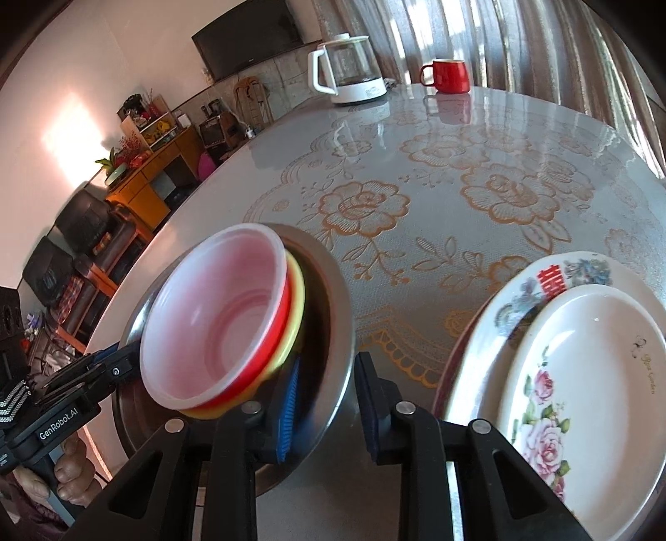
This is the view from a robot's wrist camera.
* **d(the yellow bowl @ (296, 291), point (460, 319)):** 0.10 m.
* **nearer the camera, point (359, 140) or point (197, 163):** Point (359, 140).
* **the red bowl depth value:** 0.10 m.
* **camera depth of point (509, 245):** 0.16 m.
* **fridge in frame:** NO.
